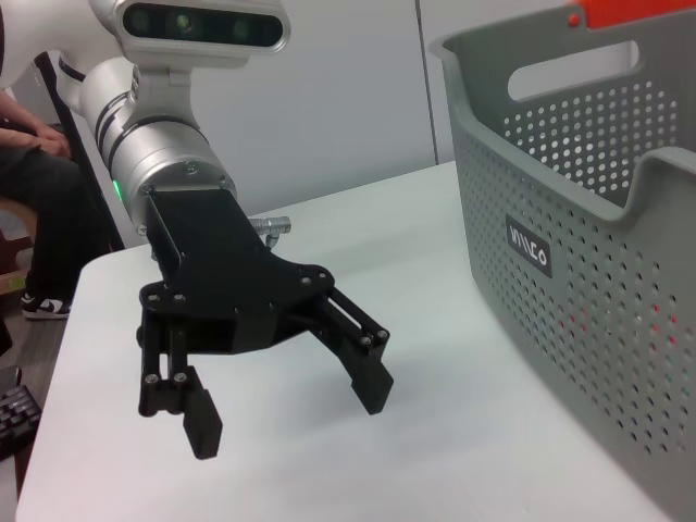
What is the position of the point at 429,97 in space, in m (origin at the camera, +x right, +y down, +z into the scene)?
(0.086, -0.192, 0.757)

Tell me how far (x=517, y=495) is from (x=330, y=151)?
499 millimetres

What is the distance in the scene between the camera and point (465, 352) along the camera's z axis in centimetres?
46.0

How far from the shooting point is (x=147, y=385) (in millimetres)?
267

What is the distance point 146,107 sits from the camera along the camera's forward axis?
0.375 meters

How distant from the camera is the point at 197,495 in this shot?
15.58 inches

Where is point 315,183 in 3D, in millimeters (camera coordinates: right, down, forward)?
(-46, -97, 780)

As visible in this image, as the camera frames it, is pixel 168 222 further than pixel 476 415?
No

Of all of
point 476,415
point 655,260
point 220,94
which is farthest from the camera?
point 220,94

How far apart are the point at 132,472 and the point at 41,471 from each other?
68mm

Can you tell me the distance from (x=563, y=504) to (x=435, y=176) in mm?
463

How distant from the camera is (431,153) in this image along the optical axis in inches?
31.16

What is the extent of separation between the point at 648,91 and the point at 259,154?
40.7 centimetres

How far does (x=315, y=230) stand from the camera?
2.238 feet

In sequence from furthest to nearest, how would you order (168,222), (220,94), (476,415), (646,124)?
(220,94), (646,124), (476,415), (168,222)

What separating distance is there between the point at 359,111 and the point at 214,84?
0.161m

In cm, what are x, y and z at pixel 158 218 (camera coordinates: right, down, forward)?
(-9.9, -2.4, 33.6)

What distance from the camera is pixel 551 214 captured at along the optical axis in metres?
0.331

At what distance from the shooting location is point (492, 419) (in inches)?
15.81

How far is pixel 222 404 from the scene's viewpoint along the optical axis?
465 mm

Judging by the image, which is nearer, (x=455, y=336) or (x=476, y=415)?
(x=476, y=415)

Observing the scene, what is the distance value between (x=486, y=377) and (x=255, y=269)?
0.632ft
